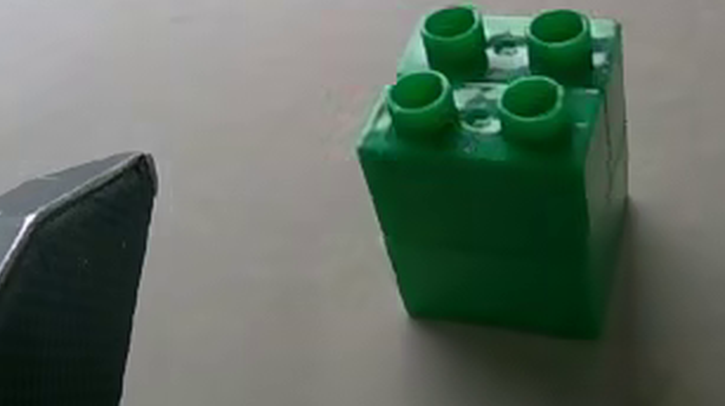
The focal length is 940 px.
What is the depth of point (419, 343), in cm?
13.9
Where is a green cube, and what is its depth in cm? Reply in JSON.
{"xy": [494, 147], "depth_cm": 11.8}
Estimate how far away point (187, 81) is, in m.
0.200
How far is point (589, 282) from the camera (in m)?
0.126
